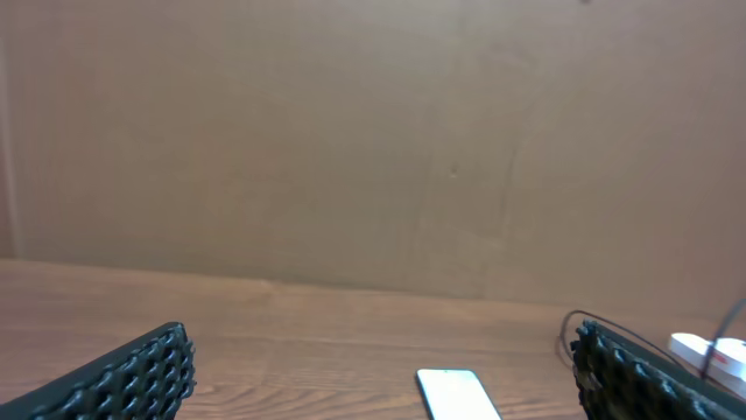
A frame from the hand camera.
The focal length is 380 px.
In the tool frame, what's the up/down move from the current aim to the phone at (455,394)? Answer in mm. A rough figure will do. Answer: down: 299 millimetres
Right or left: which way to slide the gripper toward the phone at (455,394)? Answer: right
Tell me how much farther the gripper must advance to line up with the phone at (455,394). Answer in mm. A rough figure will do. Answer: 218 millimetres
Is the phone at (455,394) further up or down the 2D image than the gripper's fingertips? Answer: down
